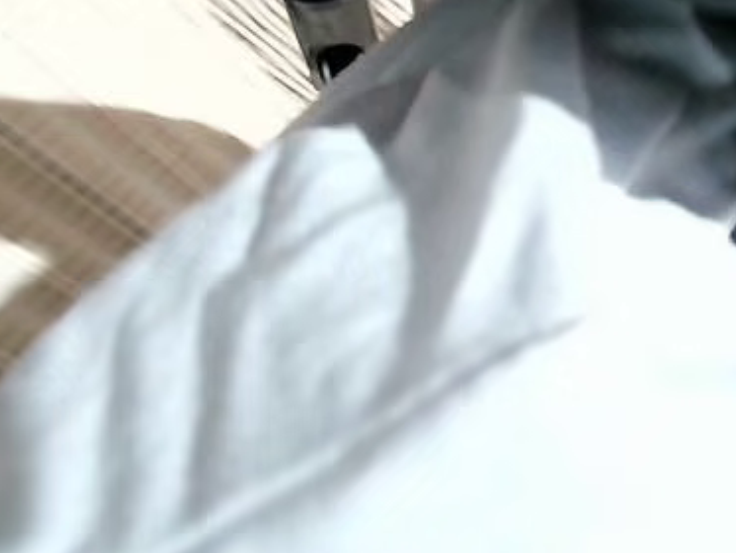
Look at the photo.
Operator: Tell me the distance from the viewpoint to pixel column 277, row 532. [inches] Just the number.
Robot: 2.8
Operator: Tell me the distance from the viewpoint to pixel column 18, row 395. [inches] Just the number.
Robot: 3.2
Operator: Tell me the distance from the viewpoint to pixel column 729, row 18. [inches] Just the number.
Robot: 2.4
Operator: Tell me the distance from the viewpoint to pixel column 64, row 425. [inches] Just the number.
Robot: 3.0
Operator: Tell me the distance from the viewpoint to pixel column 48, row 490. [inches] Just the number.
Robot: 2.9
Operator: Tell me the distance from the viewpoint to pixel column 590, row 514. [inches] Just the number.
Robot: 2.7
